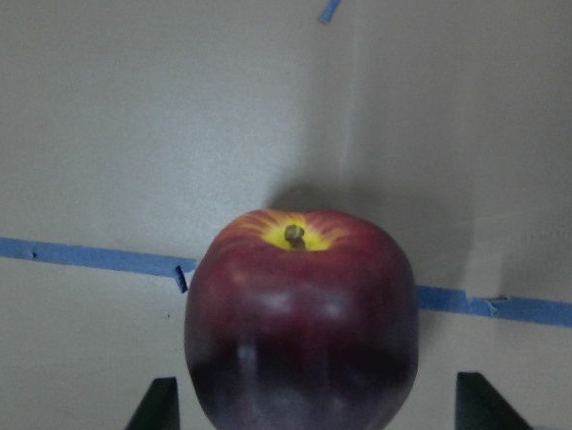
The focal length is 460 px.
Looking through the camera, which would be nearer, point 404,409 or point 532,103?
point 532,103

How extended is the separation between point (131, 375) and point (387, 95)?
0.568 ft

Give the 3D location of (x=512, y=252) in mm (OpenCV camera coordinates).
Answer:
(82, 14, 166)

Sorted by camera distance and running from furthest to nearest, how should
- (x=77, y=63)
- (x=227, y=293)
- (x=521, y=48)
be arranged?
(x=77, y=63)
(x=521, y=48)
(x=227, y=293)

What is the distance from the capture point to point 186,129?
17.9 cm

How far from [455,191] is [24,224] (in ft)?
0.61

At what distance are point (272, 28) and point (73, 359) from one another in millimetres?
182

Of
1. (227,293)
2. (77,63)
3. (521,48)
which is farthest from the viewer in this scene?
(77,63)

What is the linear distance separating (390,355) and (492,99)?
0.09m

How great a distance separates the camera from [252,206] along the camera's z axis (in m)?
0.18

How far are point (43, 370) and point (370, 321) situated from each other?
0.19 meters

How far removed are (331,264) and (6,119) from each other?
6.30 inches

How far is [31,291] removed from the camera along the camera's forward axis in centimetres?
21.9

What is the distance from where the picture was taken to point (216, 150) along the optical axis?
0.588 ft

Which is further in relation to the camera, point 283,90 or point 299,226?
point 283,90

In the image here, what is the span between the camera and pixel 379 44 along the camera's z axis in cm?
15.7

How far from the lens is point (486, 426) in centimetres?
12.3

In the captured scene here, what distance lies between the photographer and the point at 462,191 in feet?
0.54

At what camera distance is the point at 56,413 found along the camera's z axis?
0.24m

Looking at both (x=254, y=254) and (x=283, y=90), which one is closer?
(x=254, y=254)

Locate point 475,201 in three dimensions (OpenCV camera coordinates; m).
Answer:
(0.068, -0.005, 0.164)

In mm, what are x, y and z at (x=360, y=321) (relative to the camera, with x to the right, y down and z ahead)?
(20, 29, 124)

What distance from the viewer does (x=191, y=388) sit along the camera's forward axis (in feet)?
0.70
